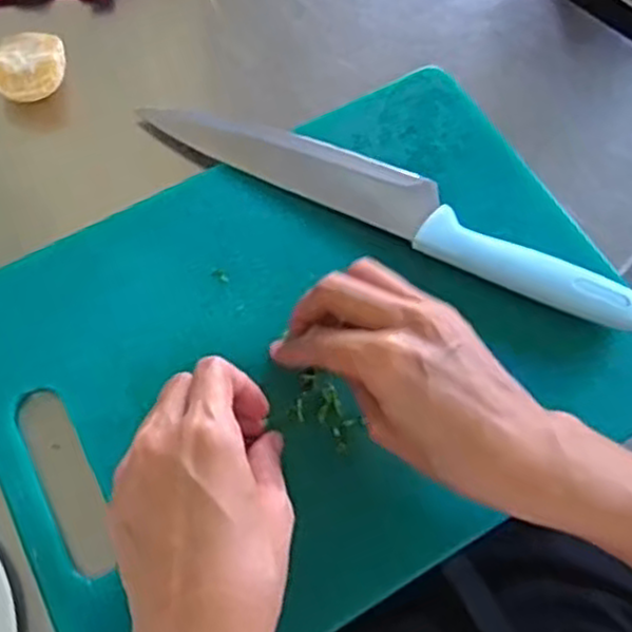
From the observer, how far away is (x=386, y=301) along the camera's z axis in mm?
369

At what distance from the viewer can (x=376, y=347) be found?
0.353 metres

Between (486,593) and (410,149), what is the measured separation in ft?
0.989

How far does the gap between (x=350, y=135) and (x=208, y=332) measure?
0.154 m

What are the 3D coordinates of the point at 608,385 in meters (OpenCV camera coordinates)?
(0.156, 0.035, 0.443)

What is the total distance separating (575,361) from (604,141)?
15.7 cm

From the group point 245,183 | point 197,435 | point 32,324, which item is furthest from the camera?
point 245,183

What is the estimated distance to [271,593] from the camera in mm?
320

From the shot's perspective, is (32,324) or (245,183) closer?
(32,324)

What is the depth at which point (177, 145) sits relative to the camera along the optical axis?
47.4cm

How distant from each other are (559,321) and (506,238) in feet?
0.187

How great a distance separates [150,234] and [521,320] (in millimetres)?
215

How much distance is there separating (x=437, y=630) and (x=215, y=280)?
280 mm

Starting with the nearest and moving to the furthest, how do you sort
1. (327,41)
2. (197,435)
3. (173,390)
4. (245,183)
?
(197,435), (173,390), (245,183), (327,41)

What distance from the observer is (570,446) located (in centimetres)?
36.6

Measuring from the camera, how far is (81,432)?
0.408 m

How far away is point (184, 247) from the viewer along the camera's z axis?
0.446 m

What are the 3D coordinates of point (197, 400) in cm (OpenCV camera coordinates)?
(-5.2, 3.5, 33.9)

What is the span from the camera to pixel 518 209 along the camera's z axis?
46.9 centimetres

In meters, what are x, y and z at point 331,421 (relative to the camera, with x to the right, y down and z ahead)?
(0.007, 0.053, 0.418)

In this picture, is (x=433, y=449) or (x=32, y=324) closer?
(x=433, y=449)

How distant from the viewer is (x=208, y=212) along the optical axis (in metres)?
0.454

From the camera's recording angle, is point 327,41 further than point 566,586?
No
